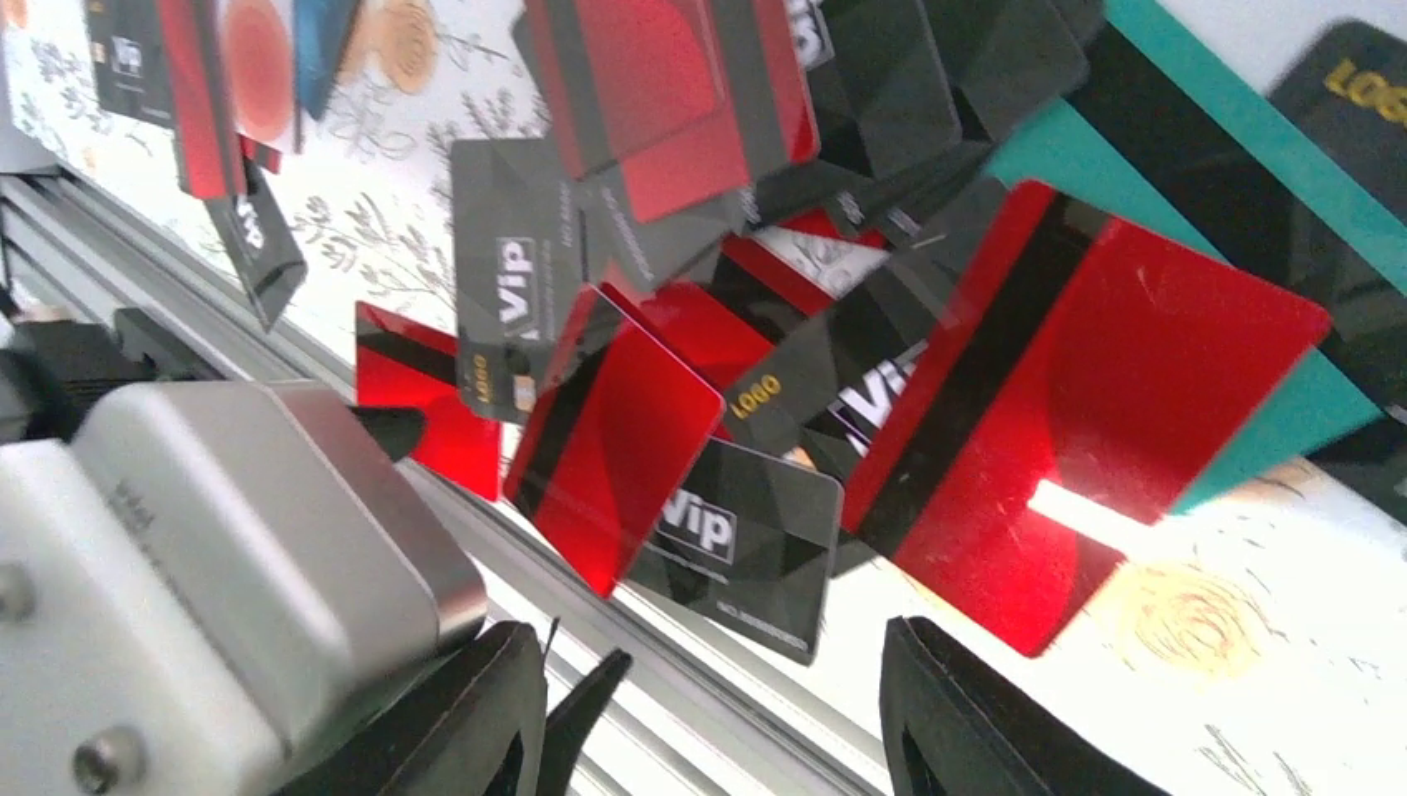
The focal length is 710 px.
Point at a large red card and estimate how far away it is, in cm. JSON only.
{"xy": [1115, 347], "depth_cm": 13.0}
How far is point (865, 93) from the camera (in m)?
0.145
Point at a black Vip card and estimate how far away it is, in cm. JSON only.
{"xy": [735, 556], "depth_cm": 19.1}
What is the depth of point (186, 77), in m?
0.304
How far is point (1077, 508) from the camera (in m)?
0.140
